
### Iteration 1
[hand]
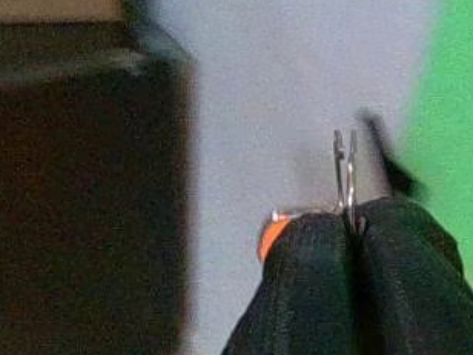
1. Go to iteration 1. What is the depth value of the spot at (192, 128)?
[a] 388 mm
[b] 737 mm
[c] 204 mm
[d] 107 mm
b

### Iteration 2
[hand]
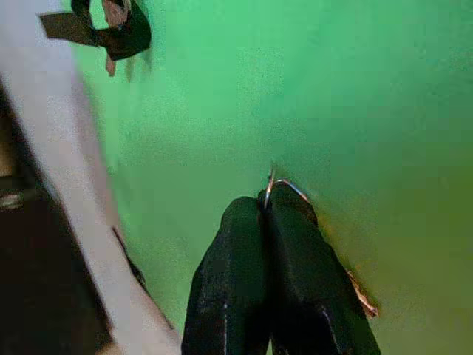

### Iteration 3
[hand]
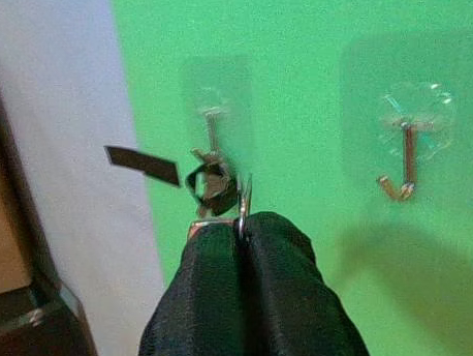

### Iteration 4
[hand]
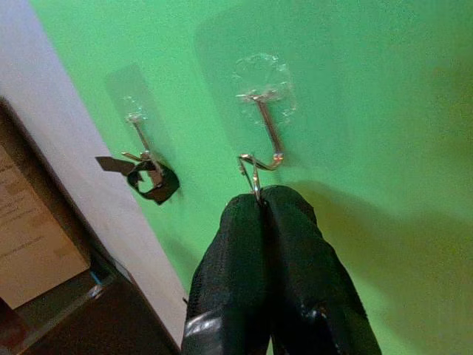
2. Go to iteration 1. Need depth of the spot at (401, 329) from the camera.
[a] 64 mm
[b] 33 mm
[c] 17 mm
a
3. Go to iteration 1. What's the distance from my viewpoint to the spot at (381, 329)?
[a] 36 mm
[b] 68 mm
b
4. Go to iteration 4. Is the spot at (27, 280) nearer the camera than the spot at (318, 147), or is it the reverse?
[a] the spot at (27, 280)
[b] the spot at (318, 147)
b
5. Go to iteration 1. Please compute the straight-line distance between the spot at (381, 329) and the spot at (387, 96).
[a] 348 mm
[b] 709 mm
a
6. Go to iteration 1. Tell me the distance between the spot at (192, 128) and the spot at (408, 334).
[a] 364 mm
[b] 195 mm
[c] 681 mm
c
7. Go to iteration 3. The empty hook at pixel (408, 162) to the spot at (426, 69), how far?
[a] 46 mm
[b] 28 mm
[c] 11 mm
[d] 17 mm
b
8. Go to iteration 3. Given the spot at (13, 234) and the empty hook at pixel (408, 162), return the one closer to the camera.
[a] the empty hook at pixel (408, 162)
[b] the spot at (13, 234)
a
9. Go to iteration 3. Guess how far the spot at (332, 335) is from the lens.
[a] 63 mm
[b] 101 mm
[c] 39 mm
a
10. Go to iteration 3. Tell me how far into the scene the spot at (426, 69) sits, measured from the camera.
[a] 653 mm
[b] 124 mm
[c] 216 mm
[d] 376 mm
b
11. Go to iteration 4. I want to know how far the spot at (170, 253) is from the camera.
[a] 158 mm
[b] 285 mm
b
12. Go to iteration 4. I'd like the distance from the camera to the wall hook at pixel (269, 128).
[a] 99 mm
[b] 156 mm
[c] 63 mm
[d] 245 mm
a
